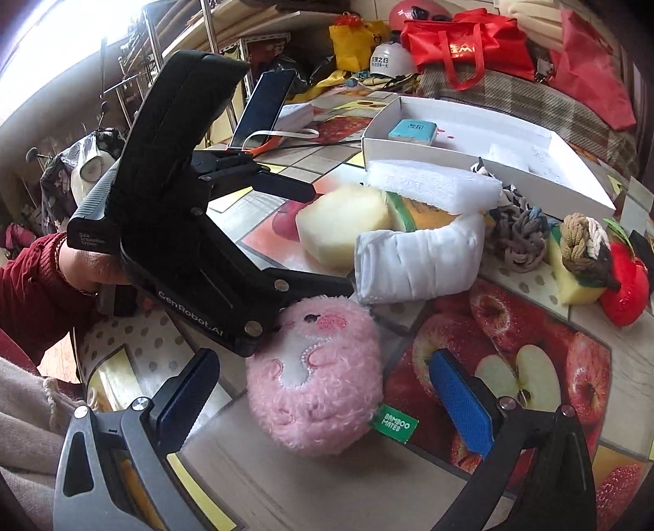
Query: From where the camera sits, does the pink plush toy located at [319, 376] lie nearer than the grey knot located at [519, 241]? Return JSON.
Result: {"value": true}
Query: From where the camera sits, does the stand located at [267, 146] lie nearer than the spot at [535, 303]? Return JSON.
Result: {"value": false}
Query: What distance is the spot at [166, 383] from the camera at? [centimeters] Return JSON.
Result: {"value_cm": 7.4}
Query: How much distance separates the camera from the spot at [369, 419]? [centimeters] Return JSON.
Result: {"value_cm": 7.8}
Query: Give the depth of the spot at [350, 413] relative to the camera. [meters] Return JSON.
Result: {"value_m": 0.075}
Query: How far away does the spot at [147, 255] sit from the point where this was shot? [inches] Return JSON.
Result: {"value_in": 3.2}
